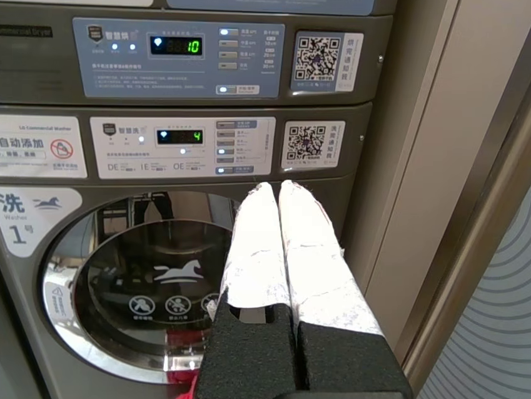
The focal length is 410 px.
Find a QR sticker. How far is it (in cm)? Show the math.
Location: (318, 49)
Edges: (316, 80), (318, 37)
Size in pixels = sqrt((318 - 316)**2 + (80 - 37)**2) = 43 px
Actual size ~ 6.0 cm
Depth = focal length * actual size / size in pixels = 410 * 6.0 / 43 = 57.2 cm
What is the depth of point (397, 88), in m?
0.662
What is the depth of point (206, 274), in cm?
82.7
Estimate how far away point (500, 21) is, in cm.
56.1
